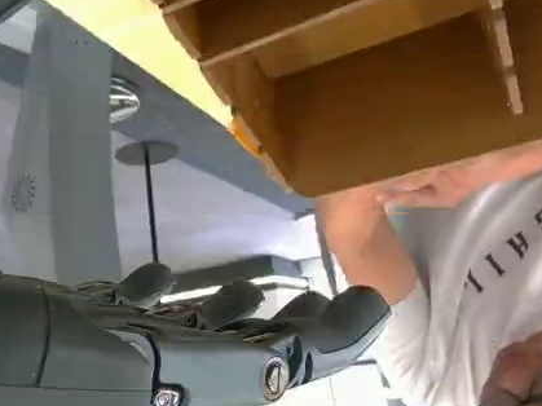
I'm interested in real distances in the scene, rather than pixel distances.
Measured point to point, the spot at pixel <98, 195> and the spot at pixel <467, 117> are 120.9cm apart.
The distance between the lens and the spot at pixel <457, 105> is 23.7cm.
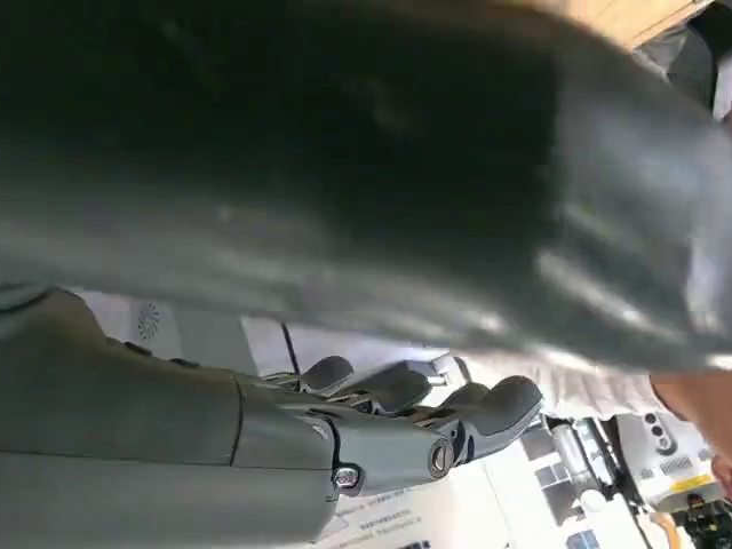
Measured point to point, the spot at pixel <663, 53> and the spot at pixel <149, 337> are 119.2cm apart.
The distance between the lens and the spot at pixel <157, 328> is 118.4cm.
